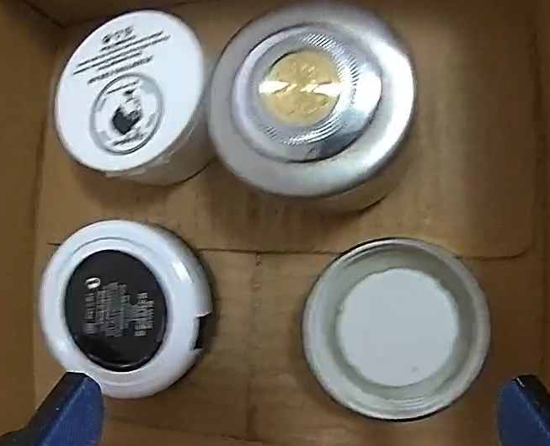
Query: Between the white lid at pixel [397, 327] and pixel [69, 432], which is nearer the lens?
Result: pixel [69, 432]
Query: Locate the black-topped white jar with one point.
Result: [124, 307]
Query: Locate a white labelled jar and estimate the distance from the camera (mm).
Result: [130, 92], 198 mm
